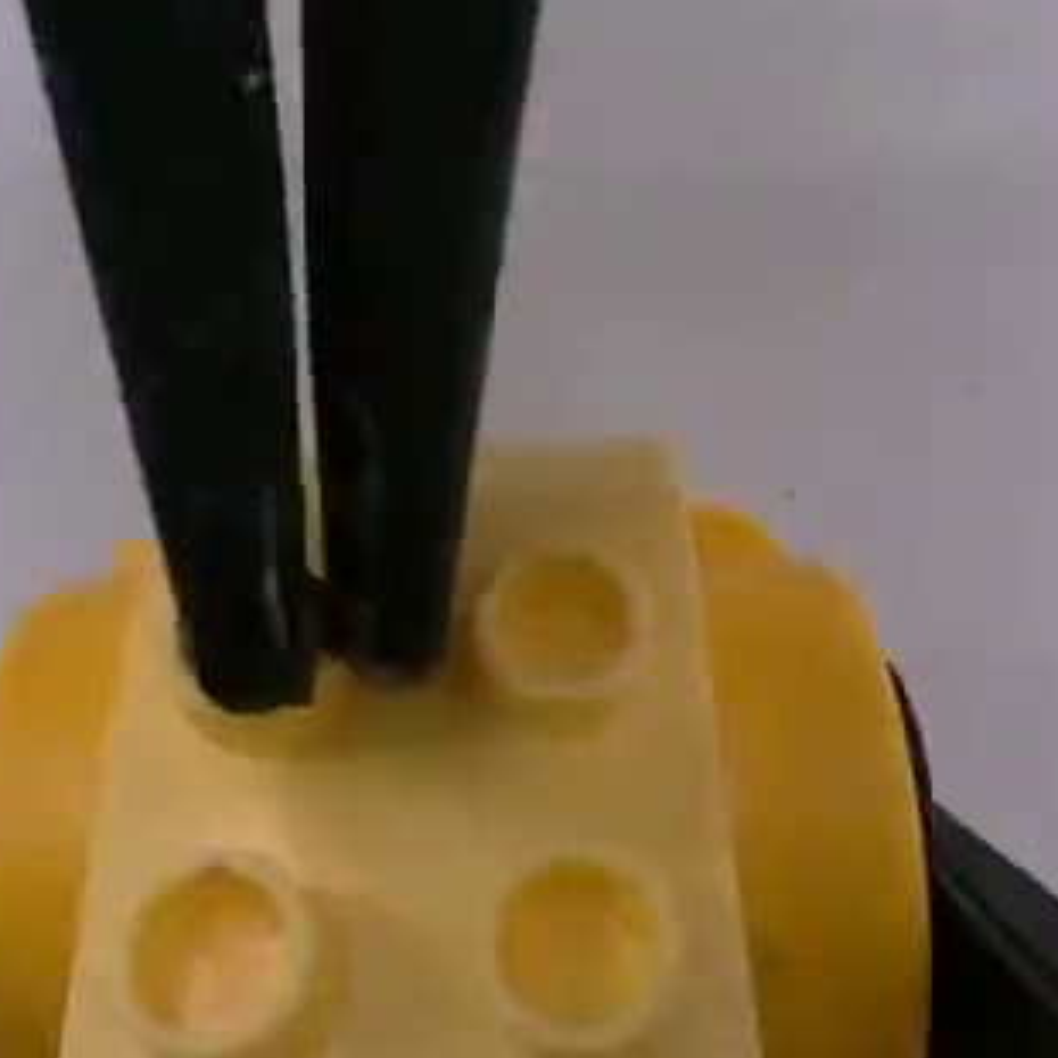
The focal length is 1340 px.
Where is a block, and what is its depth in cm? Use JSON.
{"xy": [414, 936], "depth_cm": 6.6}
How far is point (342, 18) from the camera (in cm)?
5.2
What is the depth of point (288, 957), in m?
0.064
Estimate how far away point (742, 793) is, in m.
0.074
